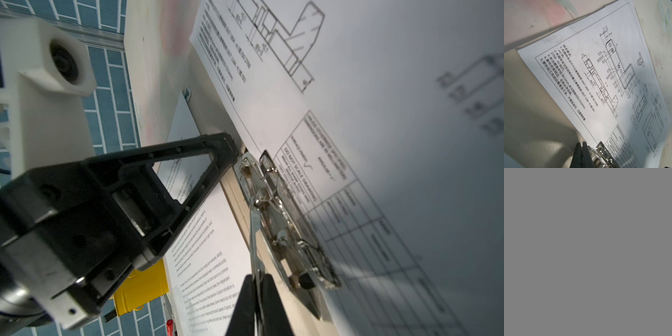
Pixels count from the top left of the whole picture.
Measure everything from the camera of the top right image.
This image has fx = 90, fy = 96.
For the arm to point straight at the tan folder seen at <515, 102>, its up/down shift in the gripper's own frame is 4.9 centimetres up.
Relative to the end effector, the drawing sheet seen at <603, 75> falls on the right.
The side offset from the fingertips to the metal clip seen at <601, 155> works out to 2.6 centimetres to the right.
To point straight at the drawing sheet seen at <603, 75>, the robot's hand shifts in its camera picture up.
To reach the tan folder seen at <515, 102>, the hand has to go left.
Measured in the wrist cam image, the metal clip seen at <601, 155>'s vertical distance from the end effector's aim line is 2.9 centimetres down.
